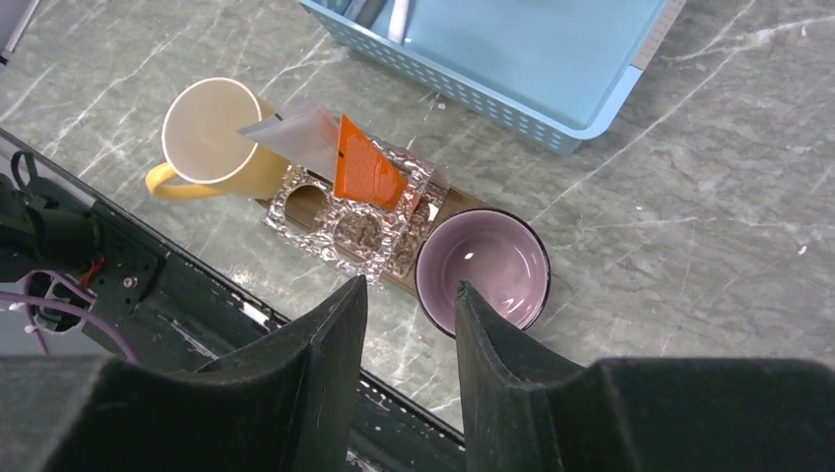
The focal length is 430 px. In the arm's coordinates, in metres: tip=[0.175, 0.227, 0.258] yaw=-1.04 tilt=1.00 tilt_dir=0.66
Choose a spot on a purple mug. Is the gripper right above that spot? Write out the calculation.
Purple mug: pixel (482, 250)
Where the gripper would land: (478, 286)
Offset right in the image: about 0.010 m
Offset up in the image: about 0.028 m
Image right, in the arm's axes = (cos(yaw), sin(yaw)) = (cos(-1.04), sin(-1.04)) = (0.506, -0.862)
Image up, in the arm's axes = (-sin(yaw), cos(yaw)) = (0.862, 0.506)
Move = offset right * image right + offset up * image up = 0.010 * (0.506, -0.862) + 0.028 * (0.862, 0.506) = (0.029, 0.006) m
New position = tip + move = (0.175, 0.227) + (0.029, 0.006) = (0.204, 0.233) m
Length of the move = sqrt(0.029^2 + 0.006^2) = 0.030 m
Lined up (within 0.02 m)? 0.030 >= 0.02, so no
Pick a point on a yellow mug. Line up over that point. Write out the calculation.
Yellow mug: pixel (201, 147)
Where the gripper would land: (478, 286)
Offset right in the image: about -0.207 m
Offset up in the image: about 0.110 m
Image right, in the arm's axes = (cos(yaw), sin(yaw)) = (cos(-1.04), sin(-1.04)) = (0.506, -0.862)
Image up, in the arm's axes = (-sin(yaw), cos(yaw)) = (0.862, 0.506)
Move = offset right * image right + offset up * image up = -0.207 * (0.506, -0.862) + 0.110 * (0.862, 0.506) = (-0.010, 0.234) m
New position = tip + move = (0.175, 0.227) + (-0.010, 0.234) = (0.165, 0.461) m
Length of the move = sqrt((-0.010)^2 + 0.234^2) = 0.234 m
Lined up already (within 0.02 m)? 0.234 >= 0.02, so no
